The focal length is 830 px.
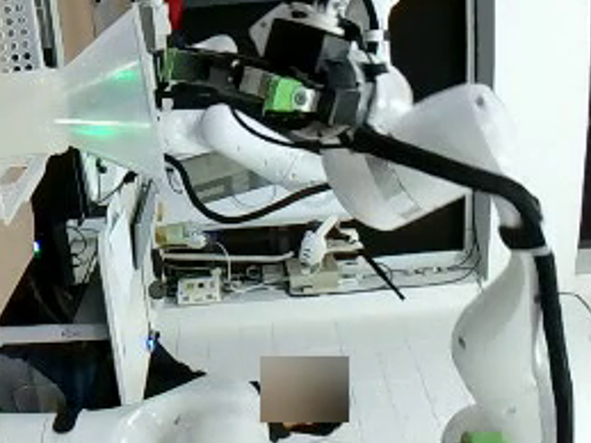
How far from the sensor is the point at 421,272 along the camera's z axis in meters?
5.190

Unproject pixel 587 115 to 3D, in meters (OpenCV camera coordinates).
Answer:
(1.738, -0.624, 4.677)

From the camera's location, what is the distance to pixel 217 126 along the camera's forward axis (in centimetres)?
189.9

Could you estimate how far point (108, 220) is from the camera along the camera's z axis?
6.553 ft

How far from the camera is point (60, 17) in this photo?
1.689 metres

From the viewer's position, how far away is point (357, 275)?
5053 mm

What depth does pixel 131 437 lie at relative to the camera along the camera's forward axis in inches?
34.05

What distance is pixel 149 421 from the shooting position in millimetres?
884

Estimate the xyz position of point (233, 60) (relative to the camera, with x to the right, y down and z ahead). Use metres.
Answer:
(-0.046, -0.123, 0.621)

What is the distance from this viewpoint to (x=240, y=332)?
15.448 feet

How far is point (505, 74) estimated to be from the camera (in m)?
4.531

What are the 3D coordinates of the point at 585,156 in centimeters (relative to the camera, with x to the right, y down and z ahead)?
(178.2, -39.6, 485.9)
